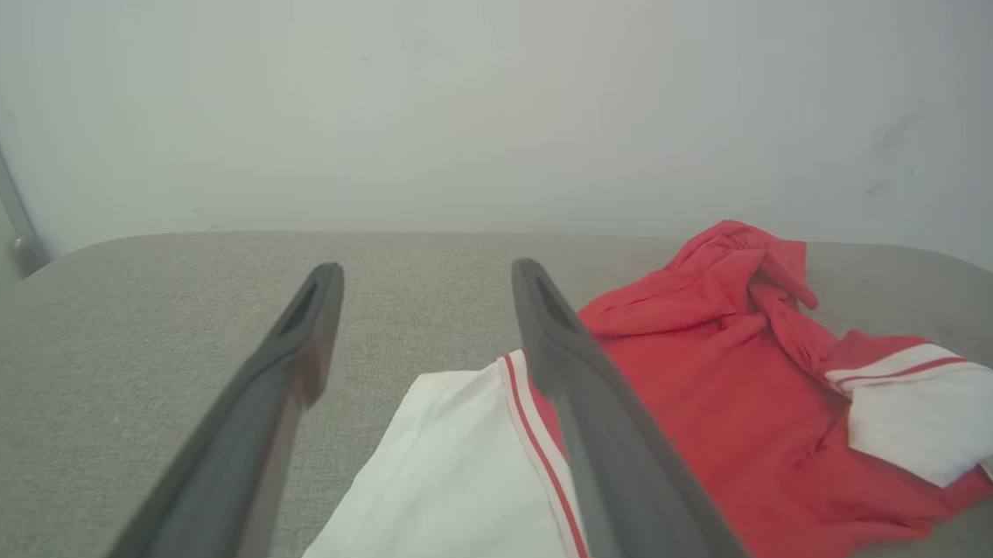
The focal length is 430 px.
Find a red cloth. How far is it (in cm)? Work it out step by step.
Position in the image: (703, 331)
Opposite edges: (680, 251), (889, 539)
Apparent span = sqrt((889 - 680)**2 + (539 - 251)**2) = 356 px
Real span ~ 25.0 cm
Depth = focal length * real span / apparent span = 430 * 25.0 / 356 = 30.2 cm
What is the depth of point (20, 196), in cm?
64.8
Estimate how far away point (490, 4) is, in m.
0.549
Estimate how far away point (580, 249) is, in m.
0.455
